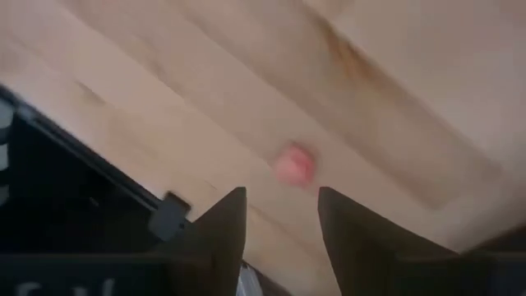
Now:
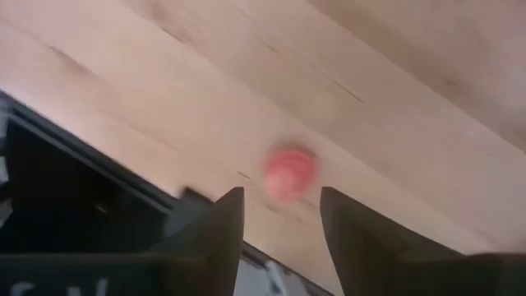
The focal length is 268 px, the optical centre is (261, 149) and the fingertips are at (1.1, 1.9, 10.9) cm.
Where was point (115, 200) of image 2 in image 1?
[106, 195]
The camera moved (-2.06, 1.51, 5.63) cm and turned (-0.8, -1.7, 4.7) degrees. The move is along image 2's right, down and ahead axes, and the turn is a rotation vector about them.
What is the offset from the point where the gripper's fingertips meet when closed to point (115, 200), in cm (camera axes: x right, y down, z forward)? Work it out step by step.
Same point in image 1: (106, 195)
Lens distortion: small
Corrected for the turn = (106, 195) rotated by (0.8, 1.7, -4.7) degrees = (121, 202)
Shift in x = 121 - 115 = 6 px, too small to triangulate
Depth by eye ≈ 21.4 cm
Right of the camera = (x - centre x) · depth / focal length = (115 - 261) · 21.4 / 268 = -11.7 cm
Down from the camera = (y - centre y) · depth / focal length = (200 - 149) · 21.4 / 268 = 4.1 cm
Offset = (right, down, depth) - fingertips = (-11.7, 4.1, 21.4) - (1.1, 1.9, 10.9) = (-12.8, 2.2, 10.5) cm
If I closed now, would that point be between the fingertips? no
